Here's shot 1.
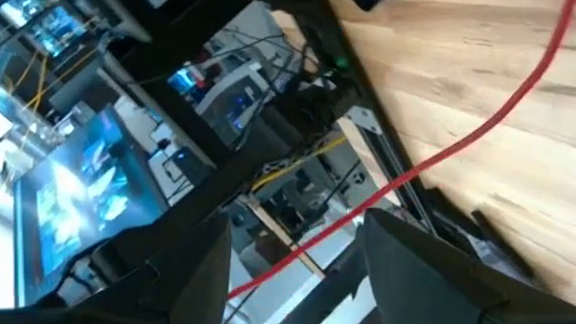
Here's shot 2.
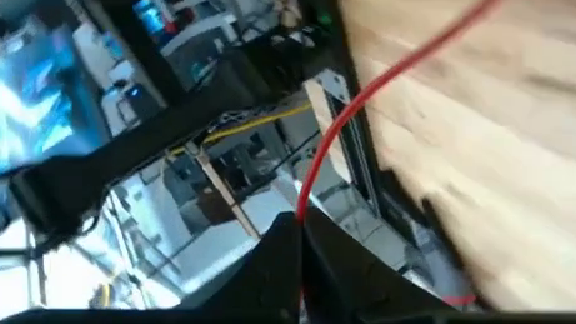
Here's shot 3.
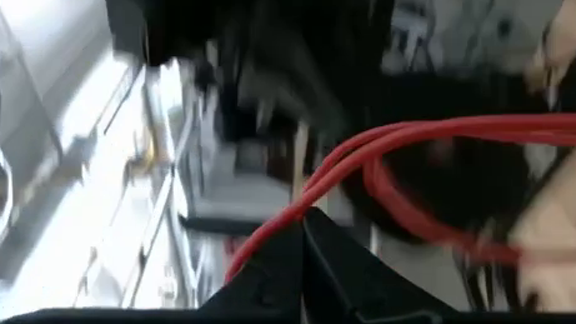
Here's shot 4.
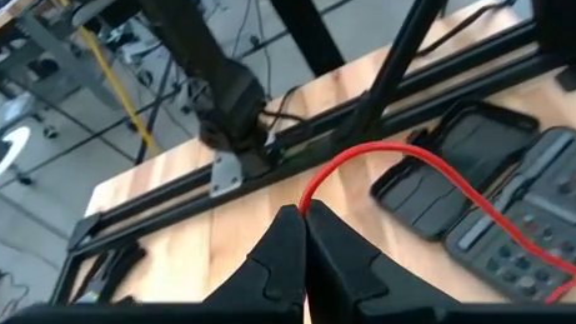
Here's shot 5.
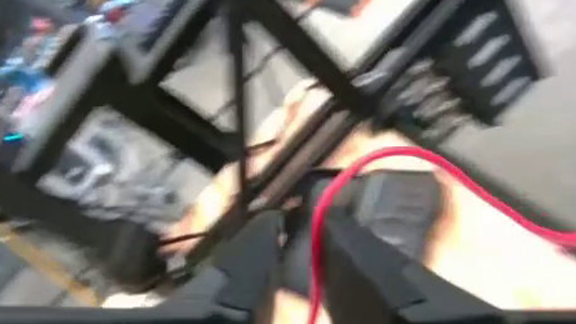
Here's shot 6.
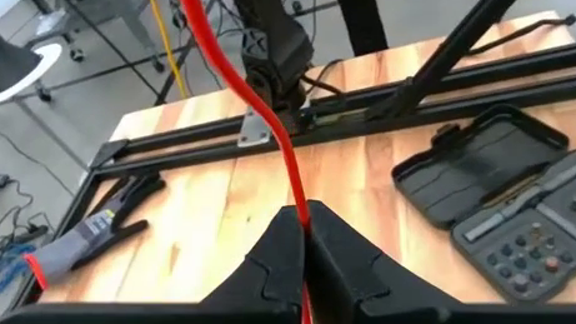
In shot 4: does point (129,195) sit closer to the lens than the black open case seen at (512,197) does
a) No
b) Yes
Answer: a
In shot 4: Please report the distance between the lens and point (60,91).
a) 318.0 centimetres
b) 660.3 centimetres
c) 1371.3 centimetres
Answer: a
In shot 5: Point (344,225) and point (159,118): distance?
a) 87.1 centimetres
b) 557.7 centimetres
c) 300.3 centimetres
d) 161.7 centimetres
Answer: a
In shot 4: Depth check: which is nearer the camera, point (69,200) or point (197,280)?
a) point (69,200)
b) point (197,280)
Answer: b
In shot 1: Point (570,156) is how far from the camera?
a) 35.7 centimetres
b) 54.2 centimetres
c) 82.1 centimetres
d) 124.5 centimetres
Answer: a
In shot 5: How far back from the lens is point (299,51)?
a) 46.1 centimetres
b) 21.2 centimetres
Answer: a
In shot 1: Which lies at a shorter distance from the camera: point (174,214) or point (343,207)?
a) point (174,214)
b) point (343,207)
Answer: a
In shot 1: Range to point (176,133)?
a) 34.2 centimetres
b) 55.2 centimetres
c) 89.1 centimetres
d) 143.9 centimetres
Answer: c
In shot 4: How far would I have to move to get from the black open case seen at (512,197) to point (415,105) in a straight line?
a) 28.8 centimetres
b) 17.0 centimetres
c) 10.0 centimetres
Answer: b
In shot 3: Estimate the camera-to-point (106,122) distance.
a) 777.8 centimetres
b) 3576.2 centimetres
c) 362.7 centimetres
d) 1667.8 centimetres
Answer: c
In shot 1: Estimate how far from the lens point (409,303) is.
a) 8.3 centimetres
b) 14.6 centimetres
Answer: a
